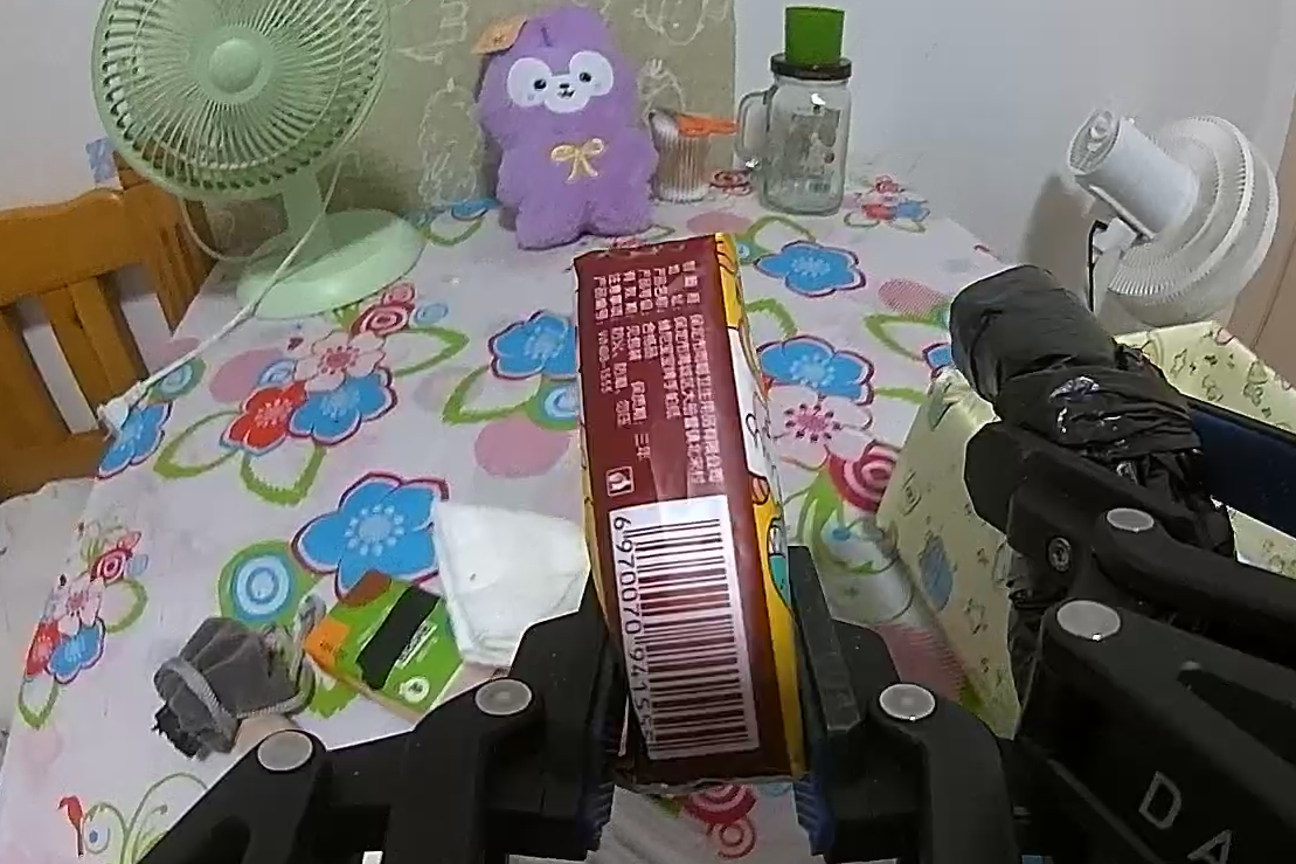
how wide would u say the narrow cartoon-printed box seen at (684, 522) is 2.4 cm
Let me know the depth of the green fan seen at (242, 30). 34.6 cm
